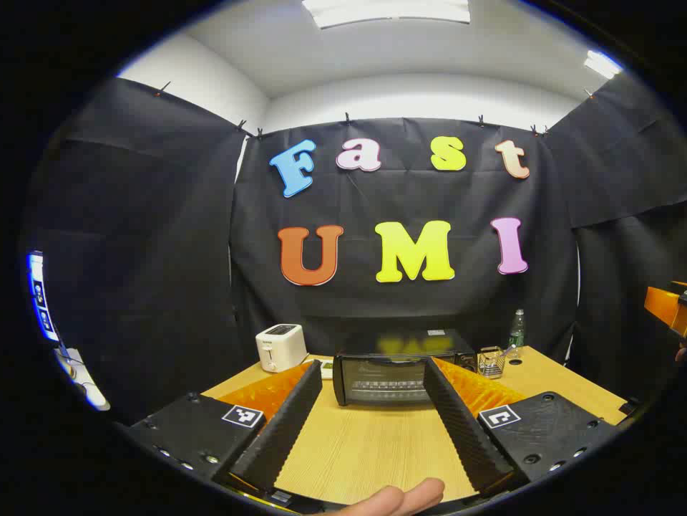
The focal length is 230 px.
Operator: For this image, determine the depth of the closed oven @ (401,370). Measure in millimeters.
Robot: 424 mm
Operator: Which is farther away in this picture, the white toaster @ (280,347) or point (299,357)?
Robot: point (299,357)
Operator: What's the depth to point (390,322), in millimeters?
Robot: 848 mm
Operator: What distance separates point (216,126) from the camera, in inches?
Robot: 34.4 in
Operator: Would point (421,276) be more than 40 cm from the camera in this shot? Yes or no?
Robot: yes
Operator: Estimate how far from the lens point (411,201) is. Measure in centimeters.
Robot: 94.2 cm
